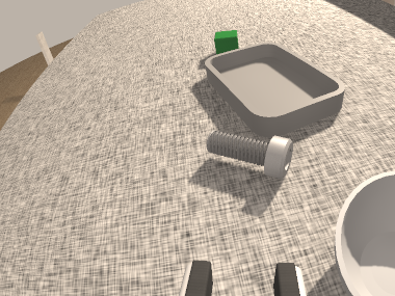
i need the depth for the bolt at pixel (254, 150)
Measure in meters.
Approx. 0.195 m.
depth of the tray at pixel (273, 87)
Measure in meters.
Approx. 0.286 m.
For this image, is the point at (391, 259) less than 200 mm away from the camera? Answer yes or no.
Yes.
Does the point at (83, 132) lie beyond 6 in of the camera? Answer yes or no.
Yes.
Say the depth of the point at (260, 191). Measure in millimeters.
Approx. 193 mm.
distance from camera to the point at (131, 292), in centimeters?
Approx. 15.6 cm.
